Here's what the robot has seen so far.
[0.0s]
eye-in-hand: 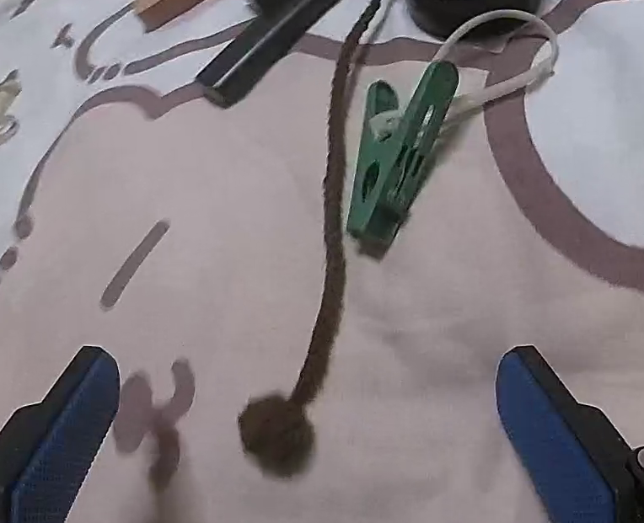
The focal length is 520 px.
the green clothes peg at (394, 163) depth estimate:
13.5cm
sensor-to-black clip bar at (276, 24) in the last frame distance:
19.7cm
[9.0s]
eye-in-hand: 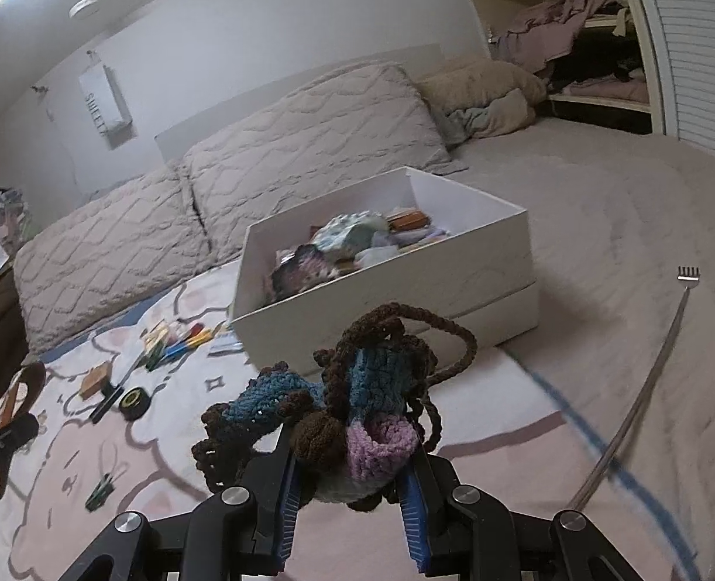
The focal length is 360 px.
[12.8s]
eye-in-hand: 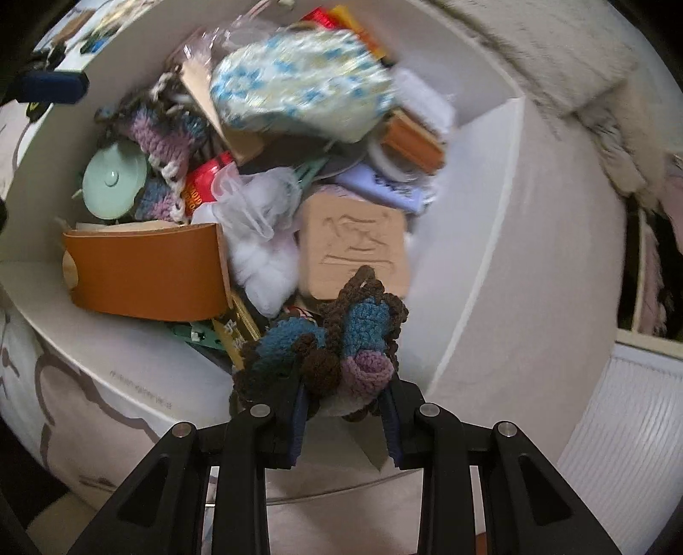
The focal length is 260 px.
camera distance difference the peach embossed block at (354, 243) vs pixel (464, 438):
9.7cm
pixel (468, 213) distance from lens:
15.4cm
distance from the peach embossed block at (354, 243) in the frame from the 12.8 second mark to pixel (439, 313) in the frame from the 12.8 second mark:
6.5cm
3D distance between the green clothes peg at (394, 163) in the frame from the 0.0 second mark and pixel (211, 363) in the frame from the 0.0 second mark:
7.3cm
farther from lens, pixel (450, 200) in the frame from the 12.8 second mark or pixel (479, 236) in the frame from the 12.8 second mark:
Pixel (450, 200) in the frame from the 12.8 second mark
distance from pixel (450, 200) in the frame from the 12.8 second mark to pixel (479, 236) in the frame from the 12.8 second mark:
5.5cm
